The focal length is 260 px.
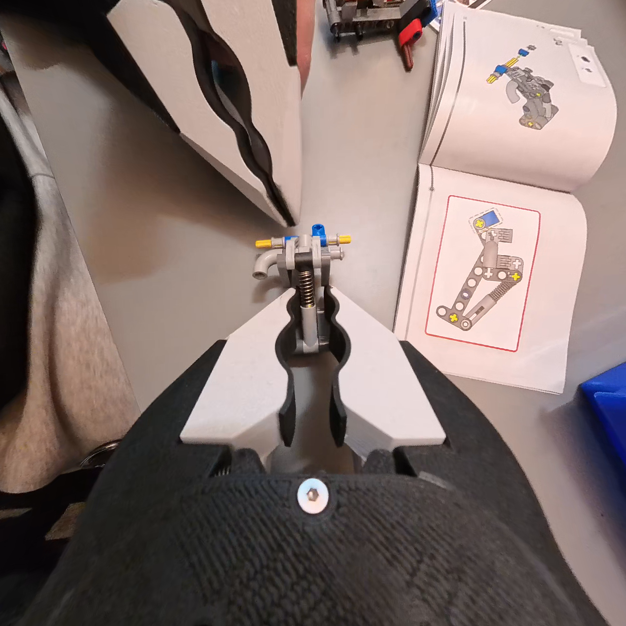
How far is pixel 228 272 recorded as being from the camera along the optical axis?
0.163 meters

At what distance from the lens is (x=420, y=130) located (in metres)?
0.180

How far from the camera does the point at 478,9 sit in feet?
0.644

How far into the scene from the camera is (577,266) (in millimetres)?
158

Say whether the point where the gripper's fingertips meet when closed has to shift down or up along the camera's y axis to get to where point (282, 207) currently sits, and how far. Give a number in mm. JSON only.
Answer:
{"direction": "up", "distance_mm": 42}

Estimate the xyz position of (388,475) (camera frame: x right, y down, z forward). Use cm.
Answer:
(1.5, 3.3, 5.3)

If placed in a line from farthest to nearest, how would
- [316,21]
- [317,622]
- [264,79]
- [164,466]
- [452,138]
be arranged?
1. [316,21]
2. [452,138]
3. [264,79]
4. [164,466]
5. [317,622]

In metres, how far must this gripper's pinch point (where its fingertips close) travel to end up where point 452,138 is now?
0.129

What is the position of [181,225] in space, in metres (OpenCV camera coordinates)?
(-0.083, -0.055, 0.167)

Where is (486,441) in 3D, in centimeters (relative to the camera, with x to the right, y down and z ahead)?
(4.2, 3.1, 6.3)

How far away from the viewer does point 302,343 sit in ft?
0.454

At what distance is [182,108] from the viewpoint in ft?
0.374

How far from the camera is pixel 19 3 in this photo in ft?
0.602

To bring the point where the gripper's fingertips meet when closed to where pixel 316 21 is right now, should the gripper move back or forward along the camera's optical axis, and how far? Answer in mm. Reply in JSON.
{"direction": "forward", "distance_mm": 38}

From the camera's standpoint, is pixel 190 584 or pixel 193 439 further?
pixel 193 439

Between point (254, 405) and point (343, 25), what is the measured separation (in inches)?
9.91

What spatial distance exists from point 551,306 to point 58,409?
0.358 metres

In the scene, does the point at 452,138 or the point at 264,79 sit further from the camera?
the point at 452,138

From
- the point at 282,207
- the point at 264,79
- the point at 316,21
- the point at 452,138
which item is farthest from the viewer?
the point at 316,21

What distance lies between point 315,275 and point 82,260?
0.665 feet

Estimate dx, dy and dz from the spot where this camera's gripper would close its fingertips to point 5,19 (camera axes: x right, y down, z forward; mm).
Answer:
(-215, -191, 31)

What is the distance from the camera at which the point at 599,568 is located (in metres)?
0.143

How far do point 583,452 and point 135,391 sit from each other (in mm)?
261

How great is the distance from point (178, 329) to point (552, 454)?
230 millimetres

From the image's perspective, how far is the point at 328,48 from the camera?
0.617ft

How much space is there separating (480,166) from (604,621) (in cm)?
20.3

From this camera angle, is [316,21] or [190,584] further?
[316,21]
